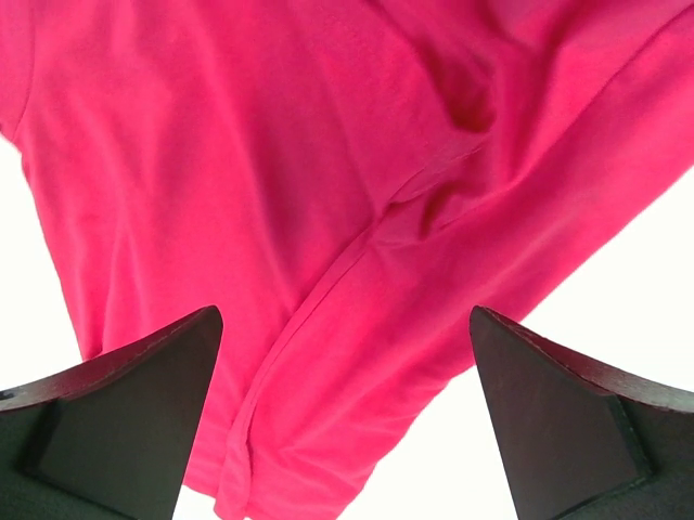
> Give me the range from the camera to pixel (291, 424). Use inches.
Looks like 13 inches.
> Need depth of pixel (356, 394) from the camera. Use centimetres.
27 centimetres, roughly.
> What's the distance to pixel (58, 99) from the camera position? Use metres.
I'd say 0.21 metres.
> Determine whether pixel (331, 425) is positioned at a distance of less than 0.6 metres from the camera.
Yes.
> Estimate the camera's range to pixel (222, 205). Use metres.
Somewhere near 0.22 metres.
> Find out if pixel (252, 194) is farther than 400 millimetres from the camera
No.
